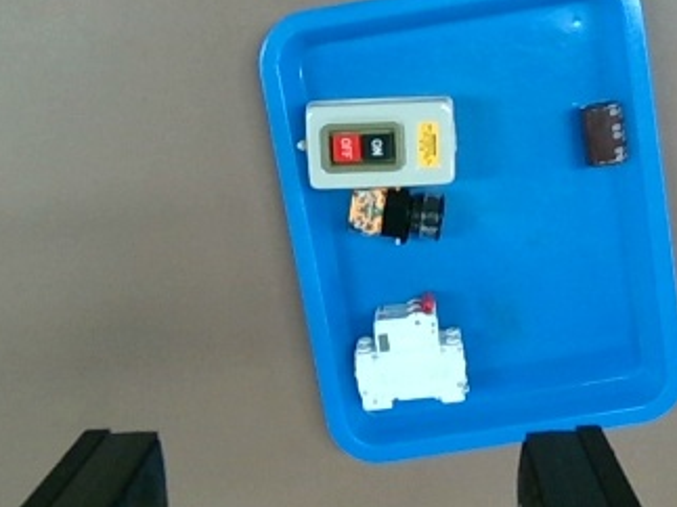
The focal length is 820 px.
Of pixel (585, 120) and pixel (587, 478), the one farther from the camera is pixel (585, 120).
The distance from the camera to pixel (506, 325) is 61.4 centimeters.
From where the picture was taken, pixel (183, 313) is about 63.3 centimeters away.
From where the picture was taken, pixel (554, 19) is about 55.4 centimeters away.
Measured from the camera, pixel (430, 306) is 59.0 centimeters away.
